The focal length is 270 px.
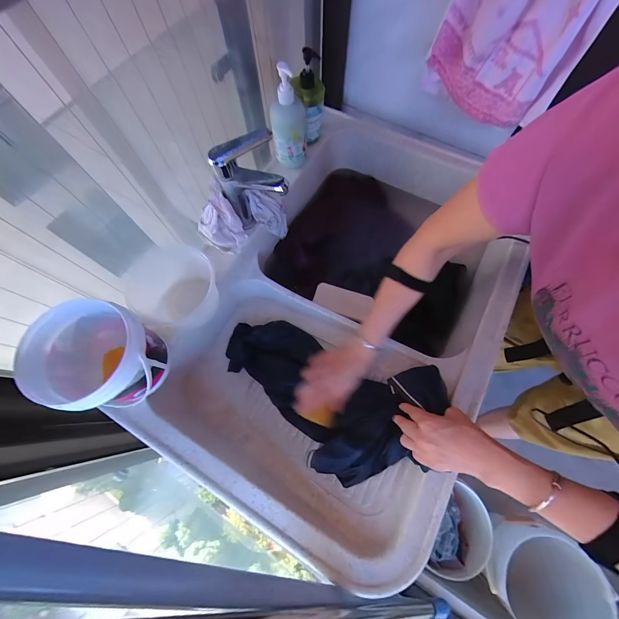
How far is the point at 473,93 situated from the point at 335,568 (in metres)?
0.88

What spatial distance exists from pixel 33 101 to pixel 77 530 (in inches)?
32.59

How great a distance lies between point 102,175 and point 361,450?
70.6 cm

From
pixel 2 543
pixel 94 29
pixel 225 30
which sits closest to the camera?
pixel 2 543

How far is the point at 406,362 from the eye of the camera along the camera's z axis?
0.52m

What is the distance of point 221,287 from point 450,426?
0.50 meters

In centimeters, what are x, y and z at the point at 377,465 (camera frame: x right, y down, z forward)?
(11.2, 25.8, 44.3)

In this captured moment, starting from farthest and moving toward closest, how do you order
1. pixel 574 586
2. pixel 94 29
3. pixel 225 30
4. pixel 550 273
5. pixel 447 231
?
pixel 574 586, pixel 225 30, pixel 94 29, pixel 447 231, pixel 550 273

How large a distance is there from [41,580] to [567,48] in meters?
0.88

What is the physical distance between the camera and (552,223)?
240mm

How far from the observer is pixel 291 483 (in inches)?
18.72

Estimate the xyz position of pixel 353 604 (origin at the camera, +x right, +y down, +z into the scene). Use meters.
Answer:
(0.060, 0.397, 0.361)

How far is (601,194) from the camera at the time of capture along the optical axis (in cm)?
18.9

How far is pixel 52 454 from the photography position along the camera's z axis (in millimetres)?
421

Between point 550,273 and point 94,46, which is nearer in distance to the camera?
point 550,273

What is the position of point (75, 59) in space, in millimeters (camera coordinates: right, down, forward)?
(-359, -384, 412)

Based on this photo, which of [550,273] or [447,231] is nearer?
[550,273]

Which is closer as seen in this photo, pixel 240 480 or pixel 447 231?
pixel 447 231

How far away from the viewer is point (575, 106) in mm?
192

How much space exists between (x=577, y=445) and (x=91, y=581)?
34.52 inches

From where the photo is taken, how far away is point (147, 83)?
0.52m

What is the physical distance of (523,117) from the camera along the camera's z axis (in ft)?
1.82

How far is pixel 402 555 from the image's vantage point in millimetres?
381
